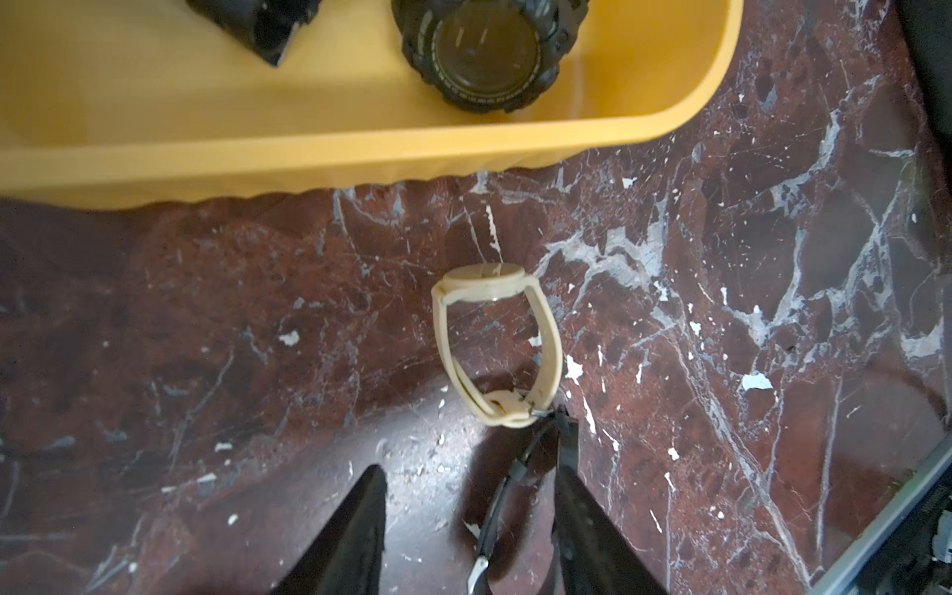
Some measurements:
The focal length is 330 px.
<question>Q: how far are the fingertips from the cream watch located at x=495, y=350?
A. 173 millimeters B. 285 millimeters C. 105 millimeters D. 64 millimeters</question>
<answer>D</answer>
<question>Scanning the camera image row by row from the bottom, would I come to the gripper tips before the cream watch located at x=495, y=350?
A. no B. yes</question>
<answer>B</answer>
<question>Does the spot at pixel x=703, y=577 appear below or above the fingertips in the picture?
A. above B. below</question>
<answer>B</answer>
